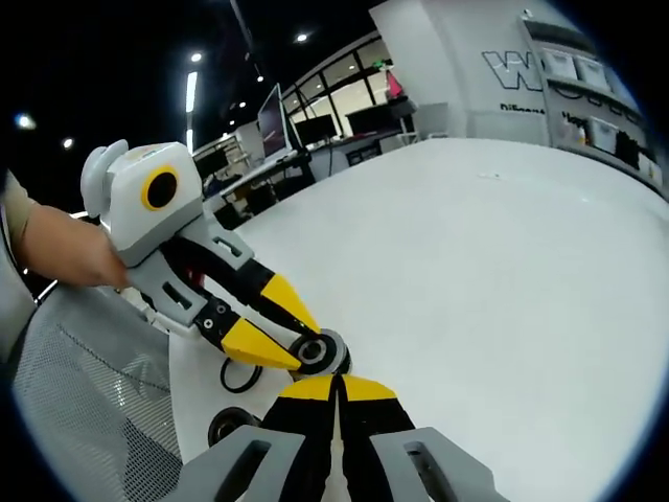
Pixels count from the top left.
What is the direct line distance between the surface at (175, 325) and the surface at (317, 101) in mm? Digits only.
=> 4387
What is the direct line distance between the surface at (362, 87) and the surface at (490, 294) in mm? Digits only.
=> 3597
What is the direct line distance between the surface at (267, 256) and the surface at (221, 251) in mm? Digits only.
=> 179
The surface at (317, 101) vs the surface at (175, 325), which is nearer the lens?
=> surface at (175, 325)
